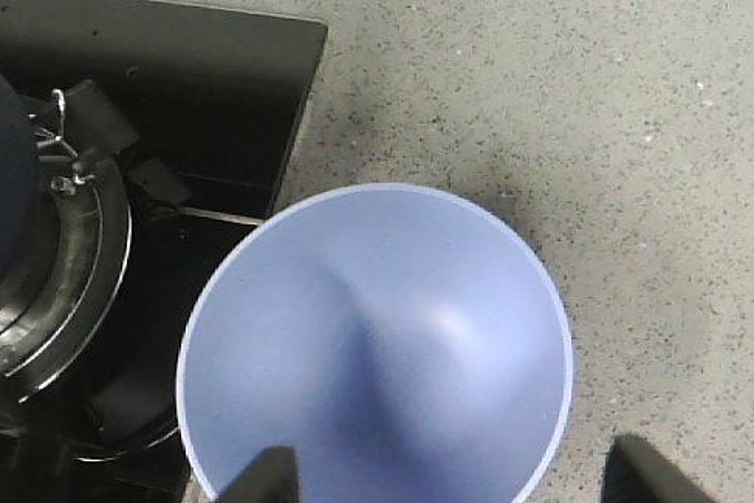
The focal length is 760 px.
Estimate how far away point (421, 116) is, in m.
0.40
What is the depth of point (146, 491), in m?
0.35
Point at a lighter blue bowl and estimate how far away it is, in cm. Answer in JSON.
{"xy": [383, 333], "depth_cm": 35.2}
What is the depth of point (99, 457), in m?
0.35
